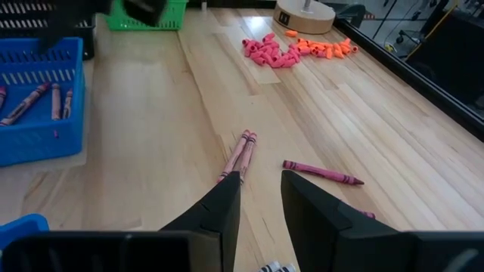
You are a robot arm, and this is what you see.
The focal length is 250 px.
For the pink crayon at pixel x=252, y=138 to have a smaller x coordinate than the brownish crayon at pixel x=26, y=104, which way must the x-axis increase across the image: right or left?
Left
Which of the pink crayon at pixel x=252, y=138 or the brownish crayon at pixel x=26, y=104 does not have the other one to its right, from the camera's view?
The pink crayon
If a spotlight crossed the photo starting at the left edge, would it light the blue tray at pixel x=29, y=143 before or after lighting the centre?
Before
Imagine wiping the image blank with a sideways stroke beginning at the left border. Does the blue tray at pixel x=29, y=143 vanish ahead of the centre point?
Yes
